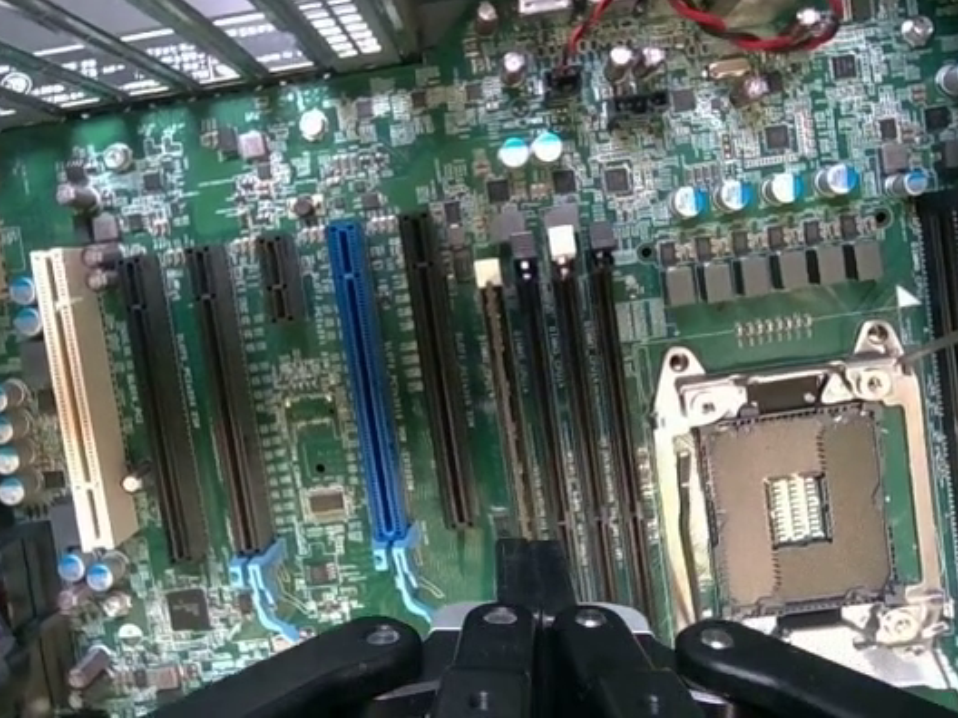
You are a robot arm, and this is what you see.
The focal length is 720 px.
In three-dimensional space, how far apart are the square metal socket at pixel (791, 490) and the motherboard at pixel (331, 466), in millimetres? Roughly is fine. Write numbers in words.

one hundred thirty-four millimetres

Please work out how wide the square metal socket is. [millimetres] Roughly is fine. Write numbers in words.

forty-three millimetres

